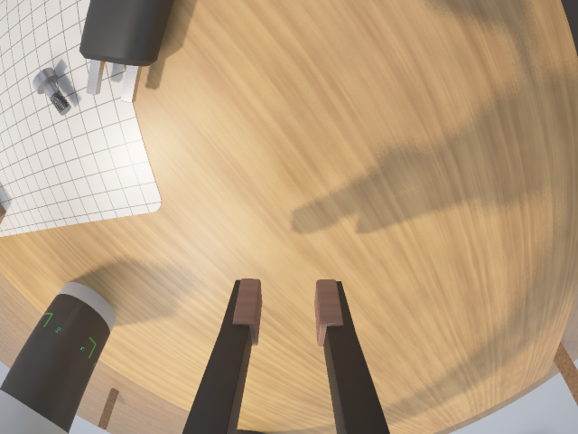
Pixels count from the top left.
Where does the bolt at x=51, y=89 lie vertically with respect to the gripper's line of approach, according to the wrist camera in metres? Tell me briefly.
=> I'd say 0.102 meters up.
From this vantage point, how far off is the bolt at x=51, y=89 in metres? Tell me briefly.
=> Its depth is about 0.106 meters.
What's the image-vertical offset of the charger at x=123, y=39 from the gripper's line in the wrist camera in metres? Tell me briefly.
=> Around 0.115 meters up, I think.
how far left right up down to get on the bottle at x=56, y=363
(in metres) Tell me briefly.
=> Needs 0.162 meters to the left and 0.059 meters down to point at the bottle at x=56, y=363.
Does pointing the jaws straight at pixel x=556, y=48 require an upward or a downward shift in the gripper camera image? Tell me briefly.
=> Needs to go up.
Is the target, the charger at x=123, y=39, left or right of where the fingers are? Tell me briefly.
=> Left, that's it.
Operator check: the bolt at x=51, y=89 left or right of TCP? Tell me briefly.
=> It's left for the bolt at x=51, y=89.
Where is pixel x=484, y=279 left-right relative to the gripper fingers, and how far in metres? Tell me briefly.
=> Should be 0.161 meters to the right.
